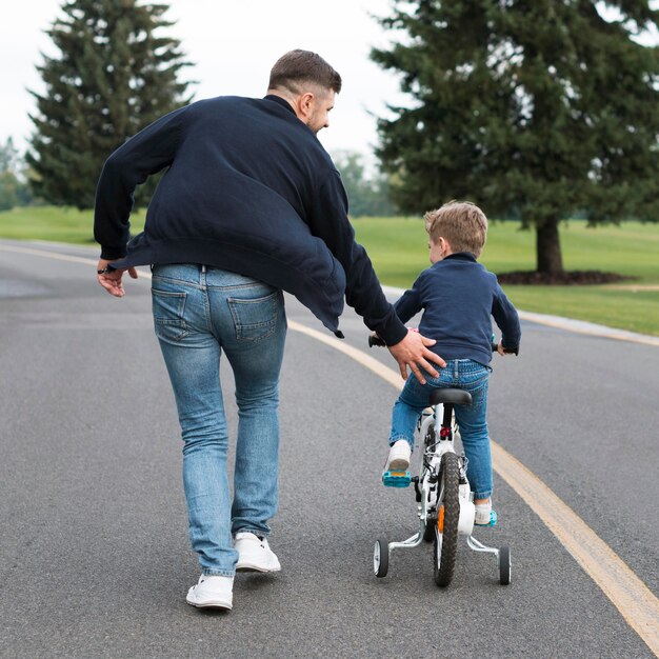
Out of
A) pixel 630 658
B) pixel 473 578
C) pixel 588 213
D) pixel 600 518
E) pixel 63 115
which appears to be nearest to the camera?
pixel 630 658

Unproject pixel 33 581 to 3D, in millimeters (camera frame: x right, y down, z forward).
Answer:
(-1184, 1007, 4379)

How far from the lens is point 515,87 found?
98.4ft

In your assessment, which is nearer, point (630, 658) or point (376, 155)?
point (630, 658)

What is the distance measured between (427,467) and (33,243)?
45988 mm

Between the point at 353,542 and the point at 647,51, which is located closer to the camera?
the point at 353,542

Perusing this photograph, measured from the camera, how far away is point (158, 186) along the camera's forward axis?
4285 millimetres

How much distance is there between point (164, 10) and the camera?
198ft

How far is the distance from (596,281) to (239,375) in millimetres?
27924

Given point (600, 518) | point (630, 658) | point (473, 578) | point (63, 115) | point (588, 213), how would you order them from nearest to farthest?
point (630, 658) → point (473, 578) → point (600, 518) → point (588, 213) → point (63, 115)

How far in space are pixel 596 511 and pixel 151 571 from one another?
233 cm

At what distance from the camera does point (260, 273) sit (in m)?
3.97

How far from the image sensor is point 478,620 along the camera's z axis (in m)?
3.99

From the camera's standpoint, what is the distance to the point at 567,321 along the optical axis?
54.1 ft

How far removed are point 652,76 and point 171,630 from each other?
29.7m

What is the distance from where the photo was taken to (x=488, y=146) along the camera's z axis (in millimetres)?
29703

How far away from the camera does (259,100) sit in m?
4.05

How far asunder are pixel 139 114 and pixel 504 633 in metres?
59.0

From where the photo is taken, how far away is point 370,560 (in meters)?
4.71

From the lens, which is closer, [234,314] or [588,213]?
[234,314]

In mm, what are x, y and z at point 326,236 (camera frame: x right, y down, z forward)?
(-10, -350, 4117)

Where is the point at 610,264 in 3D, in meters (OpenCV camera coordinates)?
(11.98, -2.76, 46.81)

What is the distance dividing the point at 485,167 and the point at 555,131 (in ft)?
7.70
